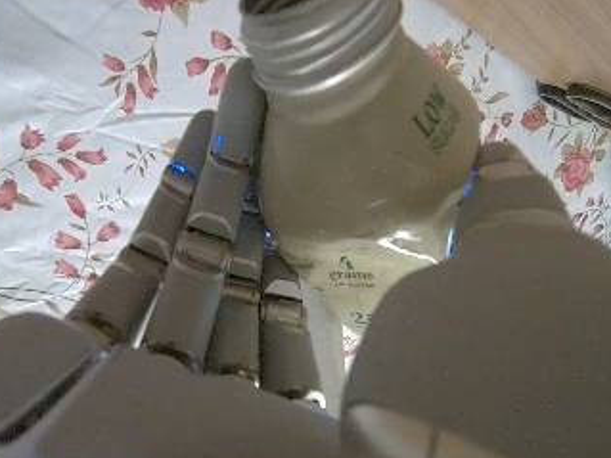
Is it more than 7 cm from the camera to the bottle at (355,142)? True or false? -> True
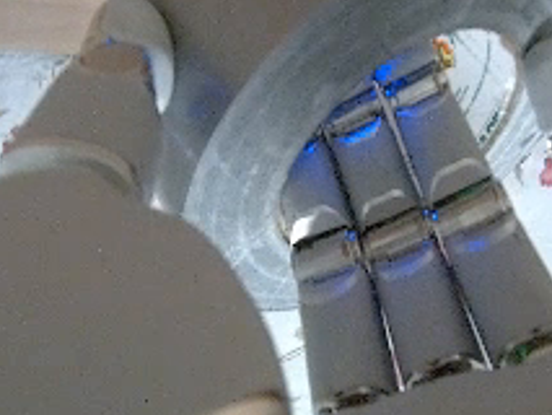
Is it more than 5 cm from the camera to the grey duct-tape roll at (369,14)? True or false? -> True
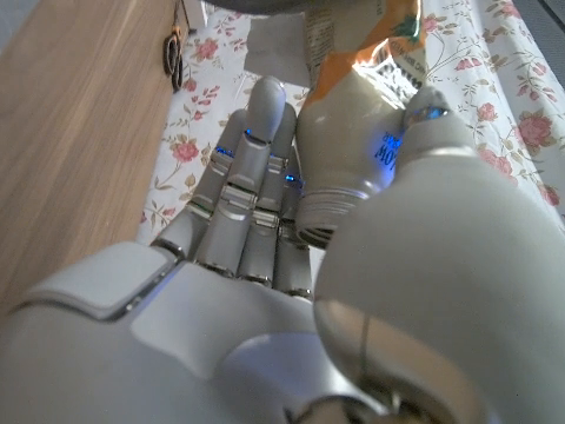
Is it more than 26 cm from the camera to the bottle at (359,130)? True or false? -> False
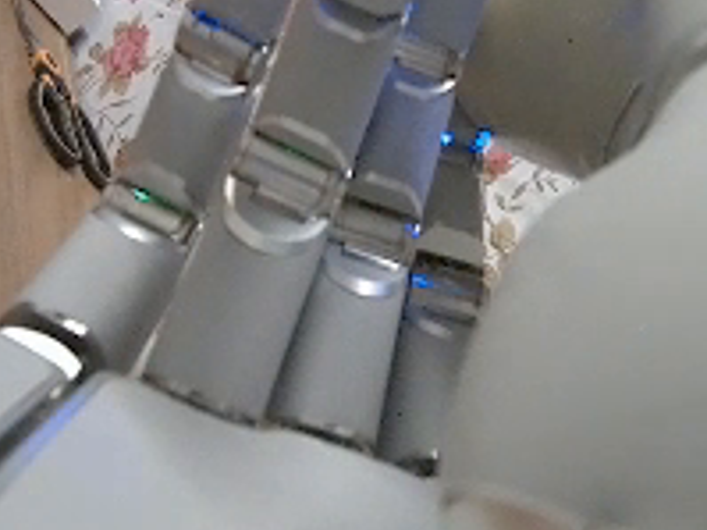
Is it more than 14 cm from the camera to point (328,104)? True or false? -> False
